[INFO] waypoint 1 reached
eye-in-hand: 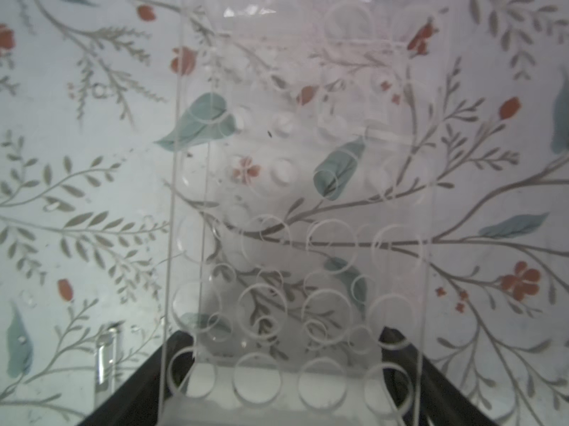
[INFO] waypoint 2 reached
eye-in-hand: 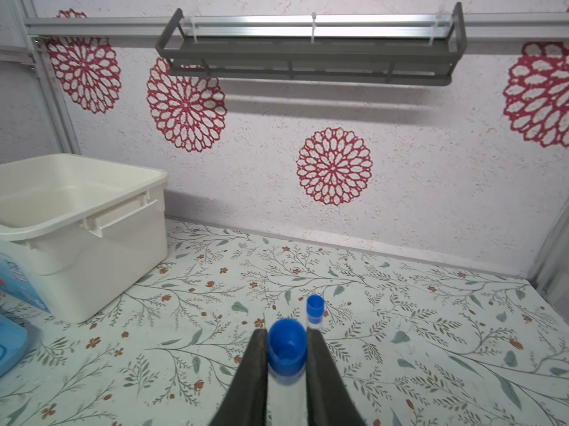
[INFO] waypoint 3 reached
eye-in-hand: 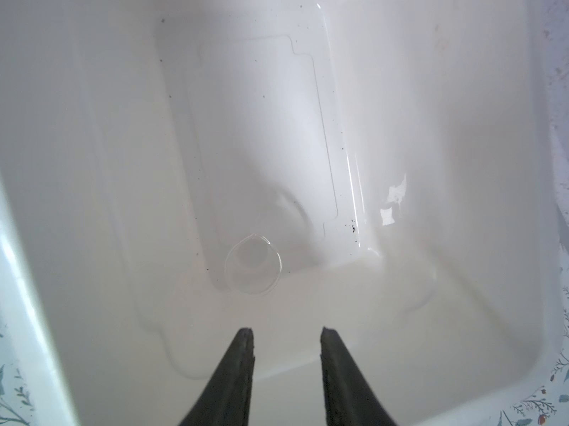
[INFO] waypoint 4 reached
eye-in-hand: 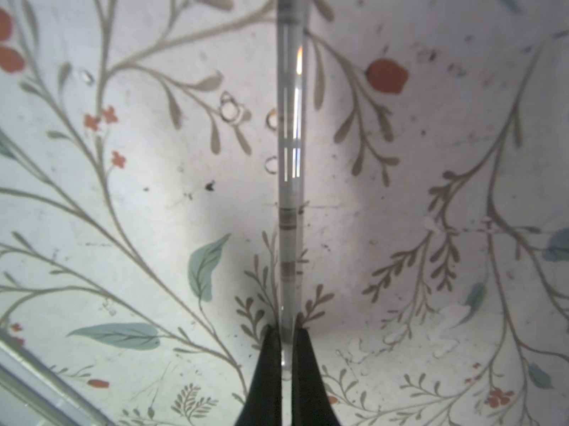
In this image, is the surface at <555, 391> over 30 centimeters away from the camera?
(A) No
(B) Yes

A

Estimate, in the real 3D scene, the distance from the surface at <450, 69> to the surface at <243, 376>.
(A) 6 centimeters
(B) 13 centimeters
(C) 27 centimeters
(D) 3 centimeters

B

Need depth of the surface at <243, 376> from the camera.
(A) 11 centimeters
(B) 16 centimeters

A

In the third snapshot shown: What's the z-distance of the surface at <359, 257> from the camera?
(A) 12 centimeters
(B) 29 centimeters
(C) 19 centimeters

B

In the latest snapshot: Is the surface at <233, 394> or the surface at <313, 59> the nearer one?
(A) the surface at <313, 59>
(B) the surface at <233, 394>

A

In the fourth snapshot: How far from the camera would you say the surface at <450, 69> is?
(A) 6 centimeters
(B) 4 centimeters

A

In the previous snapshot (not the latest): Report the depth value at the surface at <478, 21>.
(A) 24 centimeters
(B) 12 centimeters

B

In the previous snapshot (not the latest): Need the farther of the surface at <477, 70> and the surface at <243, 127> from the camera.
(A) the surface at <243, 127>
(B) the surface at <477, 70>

A

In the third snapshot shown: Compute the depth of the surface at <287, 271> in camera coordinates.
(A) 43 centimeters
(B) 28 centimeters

B

